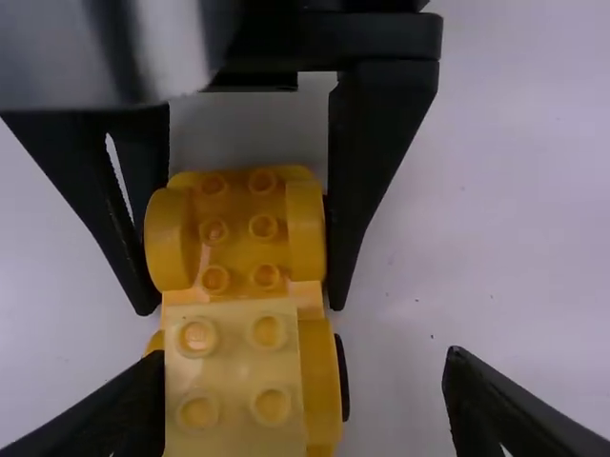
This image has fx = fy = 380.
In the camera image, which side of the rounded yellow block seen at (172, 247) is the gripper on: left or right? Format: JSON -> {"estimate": "right"}
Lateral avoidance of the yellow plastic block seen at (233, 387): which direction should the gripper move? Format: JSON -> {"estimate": "right"}
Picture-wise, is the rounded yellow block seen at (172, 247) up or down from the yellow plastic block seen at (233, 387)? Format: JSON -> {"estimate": "up"}
